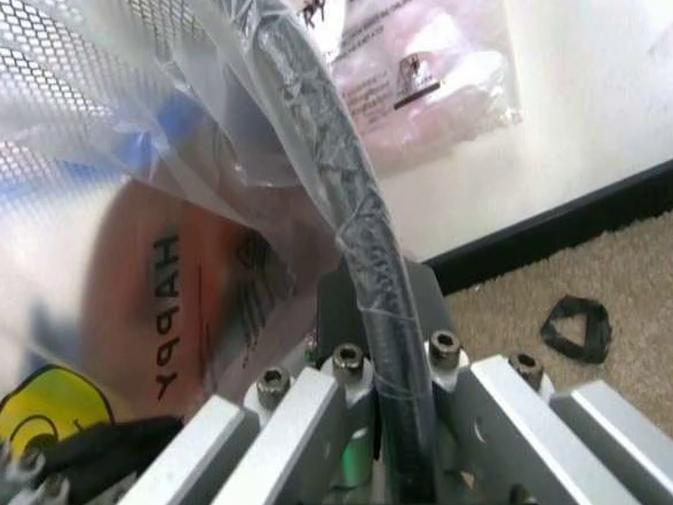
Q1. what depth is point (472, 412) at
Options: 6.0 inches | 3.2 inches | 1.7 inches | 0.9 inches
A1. 3.2 inches

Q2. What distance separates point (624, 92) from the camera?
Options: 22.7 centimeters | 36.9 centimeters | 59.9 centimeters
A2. 36.9 centimeters

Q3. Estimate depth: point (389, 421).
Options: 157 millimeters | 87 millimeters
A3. 87 millimeters

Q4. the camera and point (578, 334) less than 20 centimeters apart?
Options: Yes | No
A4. No

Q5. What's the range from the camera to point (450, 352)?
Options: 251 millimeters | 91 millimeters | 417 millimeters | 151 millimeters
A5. 91 millimeters

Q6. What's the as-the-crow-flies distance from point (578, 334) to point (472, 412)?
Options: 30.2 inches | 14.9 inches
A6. 14.9 inches

